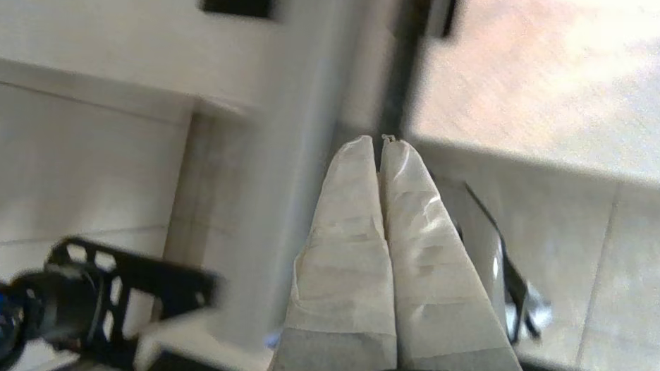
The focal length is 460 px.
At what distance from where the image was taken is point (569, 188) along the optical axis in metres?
1.181

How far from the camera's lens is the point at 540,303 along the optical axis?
1.209 m

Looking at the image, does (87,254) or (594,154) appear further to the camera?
(87,254)

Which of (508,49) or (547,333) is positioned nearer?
(508,49)

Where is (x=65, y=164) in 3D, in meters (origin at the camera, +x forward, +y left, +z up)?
(1.118, 0.653, 0.052)

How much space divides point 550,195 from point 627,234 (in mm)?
206

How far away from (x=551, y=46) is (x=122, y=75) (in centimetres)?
50.1

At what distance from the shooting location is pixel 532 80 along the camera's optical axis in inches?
16.97

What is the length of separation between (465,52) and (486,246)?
0.698 meters

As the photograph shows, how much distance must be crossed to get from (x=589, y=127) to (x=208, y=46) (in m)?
0.417

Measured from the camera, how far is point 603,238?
1.158m

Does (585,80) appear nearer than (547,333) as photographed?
Yes

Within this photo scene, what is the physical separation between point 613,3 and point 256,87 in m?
0.363

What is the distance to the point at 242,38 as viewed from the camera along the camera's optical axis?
0.519 meters

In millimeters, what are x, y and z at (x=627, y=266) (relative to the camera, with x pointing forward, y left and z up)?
(1142, -756, -206)

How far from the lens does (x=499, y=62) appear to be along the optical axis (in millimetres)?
439

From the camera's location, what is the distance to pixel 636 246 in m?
1.135

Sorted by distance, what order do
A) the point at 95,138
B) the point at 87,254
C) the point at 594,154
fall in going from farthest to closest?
the point at 95,138 > the point at 87,254 > the point at 594,154

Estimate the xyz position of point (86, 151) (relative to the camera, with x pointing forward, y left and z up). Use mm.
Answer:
(1158, 623, 86)

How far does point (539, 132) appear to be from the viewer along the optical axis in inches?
16.96

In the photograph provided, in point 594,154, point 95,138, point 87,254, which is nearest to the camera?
point 594,154

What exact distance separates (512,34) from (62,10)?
57.7cm

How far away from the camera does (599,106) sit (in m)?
0.415
